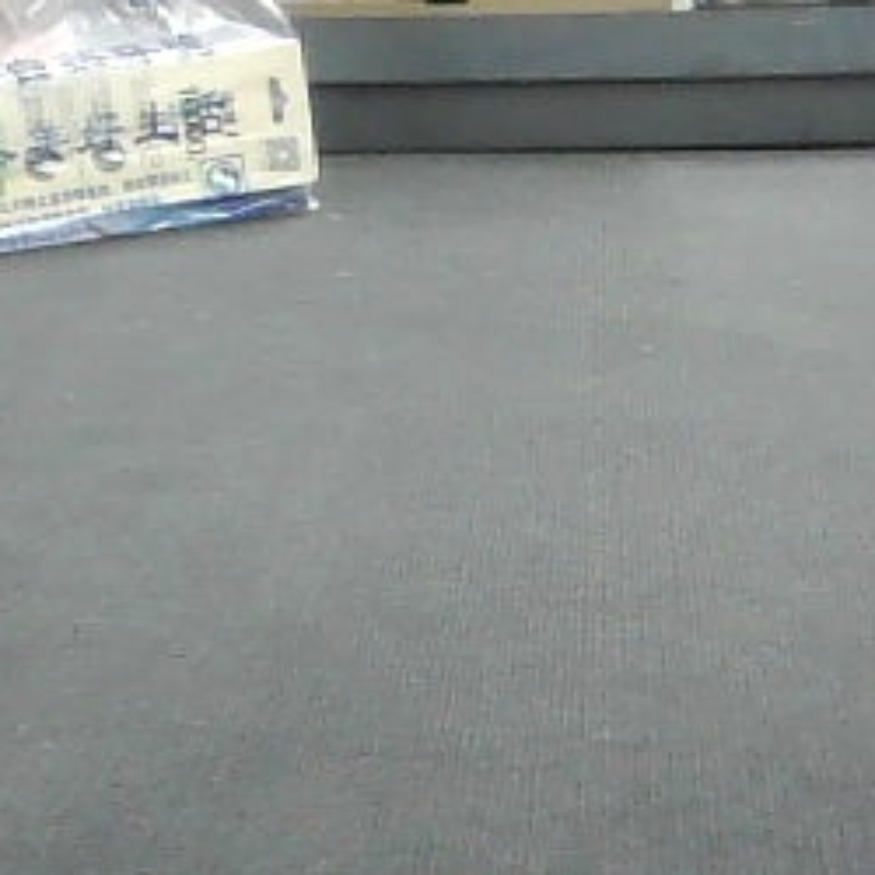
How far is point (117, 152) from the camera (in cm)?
83.9
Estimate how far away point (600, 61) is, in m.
1.012
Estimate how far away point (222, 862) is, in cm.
34.1
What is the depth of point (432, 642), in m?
0.433
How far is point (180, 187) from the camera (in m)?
0.859
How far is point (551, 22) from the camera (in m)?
1.019
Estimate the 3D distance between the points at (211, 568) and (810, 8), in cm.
67.5
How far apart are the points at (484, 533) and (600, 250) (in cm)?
33.4
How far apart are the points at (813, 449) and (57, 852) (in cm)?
29.9
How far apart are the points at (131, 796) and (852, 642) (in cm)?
17.8
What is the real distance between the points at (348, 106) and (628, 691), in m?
0.719
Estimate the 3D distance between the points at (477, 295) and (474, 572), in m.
0.296
